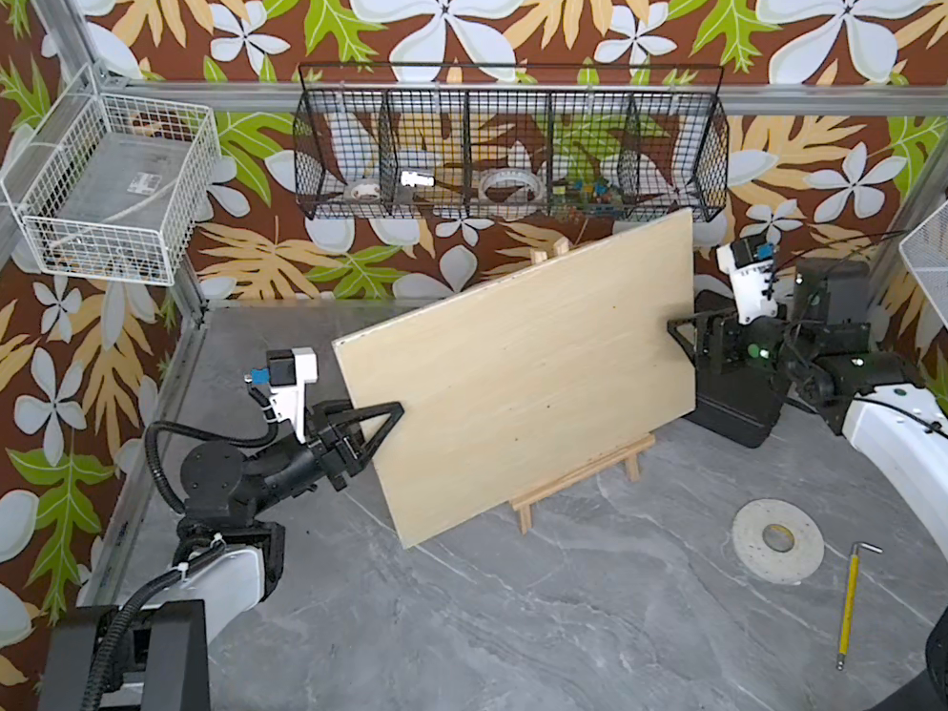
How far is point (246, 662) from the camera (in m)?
0.855
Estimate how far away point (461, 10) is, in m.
0.868
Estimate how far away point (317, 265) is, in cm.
121.6
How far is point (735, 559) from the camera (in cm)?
93.6
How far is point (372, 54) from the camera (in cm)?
92.0
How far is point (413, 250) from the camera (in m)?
1.189
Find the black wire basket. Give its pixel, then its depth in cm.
(471, 138), 98.6 cm
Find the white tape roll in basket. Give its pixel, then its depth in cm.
(507, 184), 100.0 cm
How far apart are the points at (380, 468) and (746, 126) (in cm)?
70.6
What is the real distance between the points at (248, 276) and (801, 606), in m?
1.000
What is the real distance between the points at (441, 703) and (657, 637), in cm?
27.7
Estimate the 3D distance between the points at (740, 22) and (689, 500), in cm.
63.6
